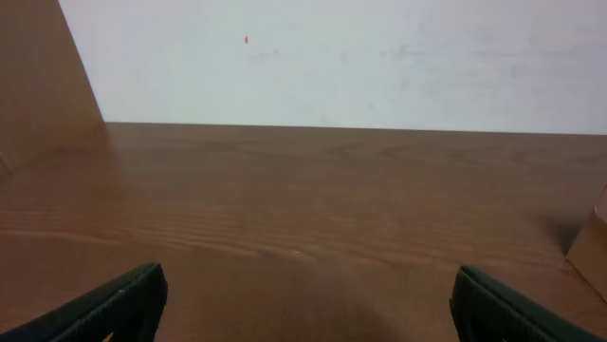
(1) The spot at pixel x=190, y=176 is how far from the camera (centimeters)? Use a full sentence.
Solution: The range from the camera to the spot at pixel x=190, y=176 is 48.3 cm.
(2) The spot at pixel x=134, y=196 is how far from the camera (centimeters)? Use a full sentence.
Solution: The range from the camera to the spot at pixel x=134, y=196 is 44.2 cm.
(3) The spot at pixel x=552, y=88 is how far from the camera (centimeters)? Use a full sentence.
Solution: The range from the camera to the spot at pixel x=552, y=88 is 53.7 cm.
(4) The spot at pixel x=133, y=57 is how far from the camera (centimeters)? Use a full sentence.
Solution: The range from the camera to the spot at pixel x=133, y=57 is 61.7 cm.
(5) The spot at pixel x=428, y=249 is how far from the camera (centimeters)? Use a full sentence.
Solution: The range from the camera to the spot at pixel x=428, y=249 is 33.4 cm.
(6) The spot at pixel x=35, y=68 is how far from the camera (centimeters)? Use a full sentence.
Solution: The range from the camera to the spot at pixel x=35, y=68 is 54.6 cm.
